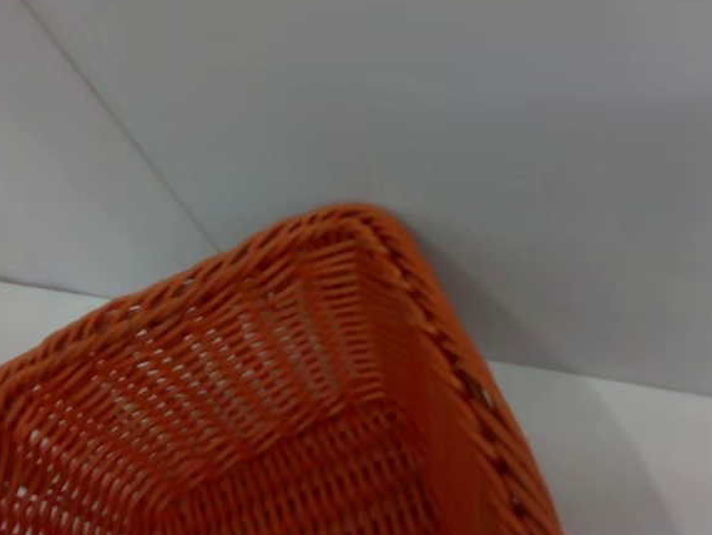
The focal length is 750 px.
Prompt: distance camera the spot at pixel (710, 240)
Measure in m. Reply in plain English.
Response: The depth of the spot at pixel (710, 240) is 0.208 m.

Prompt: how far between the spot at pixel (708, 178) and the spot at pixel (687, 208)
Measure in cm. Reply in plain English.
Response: The straight-line distance between the spot at pixel (708, 178) and the spot at pixel (687, 208) is 1.4 cm.

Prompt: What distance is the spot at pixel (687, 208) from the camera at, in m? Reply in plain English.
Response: From the viewpoint of this photo, the spot at pixel (687, 208) is 0.201 m away.

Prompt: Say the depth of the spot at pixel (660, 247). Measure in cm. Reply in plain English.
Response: The estimated depth of the spot at pixel (660, 247) from the camera is 21.9 cm.

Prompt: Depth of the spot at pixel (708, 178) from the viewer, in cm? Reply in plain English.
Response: From where the picture was taken, the spot at pixel (708, 178) is about 18.9 cm away.

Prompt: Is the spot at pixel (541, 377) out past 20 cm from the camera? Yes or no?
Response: yes

